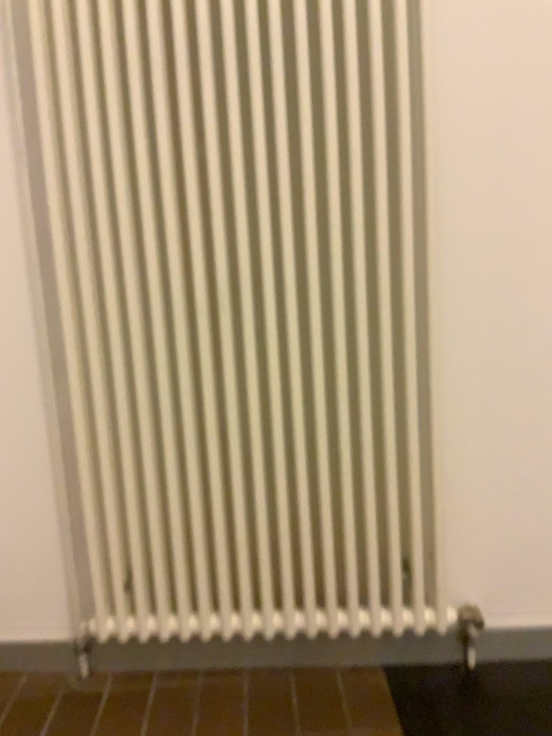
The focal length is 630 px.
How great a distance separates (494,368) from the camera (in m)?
1.34

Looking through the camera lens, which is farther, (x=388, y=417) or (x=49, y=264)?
(x=49, y=264)

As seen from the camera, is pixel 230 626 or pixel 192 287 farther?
pixel 230 626

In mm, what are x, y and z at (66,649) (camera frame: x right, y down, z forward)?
(-499, 693, 1496)

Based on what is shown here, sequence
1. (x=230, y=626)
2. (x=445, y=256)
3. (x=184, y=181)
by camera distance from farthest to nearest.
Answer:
(x=230, y=626) → (x=445, y=256) → (x=184, y=181)

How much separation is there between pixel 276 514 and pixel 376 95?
90 centimetres

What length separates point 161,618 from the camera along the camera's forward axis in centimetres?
143

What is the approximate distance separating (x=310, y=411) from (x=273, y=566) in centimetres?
40

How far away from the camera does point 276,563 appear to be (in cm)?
143

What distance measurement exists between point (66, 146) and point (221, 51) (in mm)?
359

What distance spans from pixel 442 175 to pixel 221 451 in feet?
2.41

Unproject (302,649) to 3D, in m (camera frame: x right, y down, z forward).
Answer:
(0.06, 0.67, 1.45)

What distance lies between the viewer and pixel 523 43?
4.05ft

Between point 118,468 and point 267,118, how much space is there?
30.7 inches

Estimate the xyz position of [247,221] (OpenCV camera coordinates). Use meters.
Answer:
(-0.05, -0.27, 1.22)

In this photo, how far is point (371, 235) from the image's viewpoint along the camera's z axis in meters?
1.31

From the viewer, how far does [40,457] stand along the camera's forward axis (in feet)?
4.71

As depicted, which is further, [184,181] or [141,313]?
[141,313]

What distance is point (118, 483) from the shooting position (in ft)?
4.43

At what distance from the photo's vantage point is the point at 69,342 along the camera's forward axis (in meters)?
1.36

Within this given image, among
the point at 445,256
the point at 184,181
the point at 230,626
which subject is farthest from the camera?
the point at 230,626

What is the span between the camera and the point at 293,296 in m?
1.31

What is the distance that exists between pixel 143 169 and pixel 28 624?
3.61 ft
